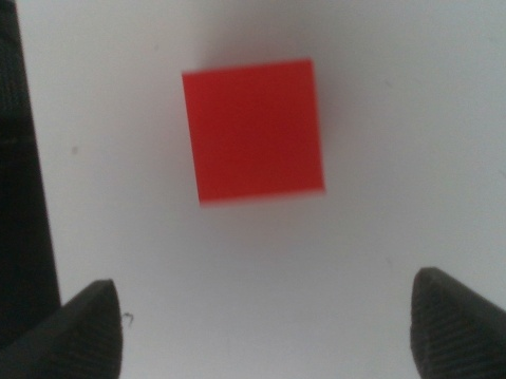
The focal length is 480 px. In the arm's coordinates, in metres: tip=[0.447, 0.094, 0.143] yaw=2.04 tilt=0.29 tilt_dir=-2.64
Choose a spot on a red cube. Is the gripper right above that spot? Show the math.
Red cube: pixel (249, 101)
Spot straight below the gripper: (267, 229)
Offset right in the image ≈ -0.005 m
Offset up in the image ≈ 0.055 m
Image right, in the arm's axes = (cos(yaw), sin(yaw)) = (cos(2.04), sin(2.04)) = (-0.452, 0.892)
Image up, in the arm's axes = (-sin(yaw), cos(yaw)) = (-0.892, -0.452)
Move = offset right × image right + offset up × image up = -0.005 × (-0.452, 0.892) + 0.055 × (-0.892, -0.452) = (-0.047, -0.029) m
Goal = tip + move = (0.447, 0.094) + (-0.047, -0.029) = (0.400, 0.065) m
Length of the move = √((-0.047)² + (-0.029)²) = 0.055 m
Lined up (within 0.02 m)? 0.055 ≥ 0.02, so no
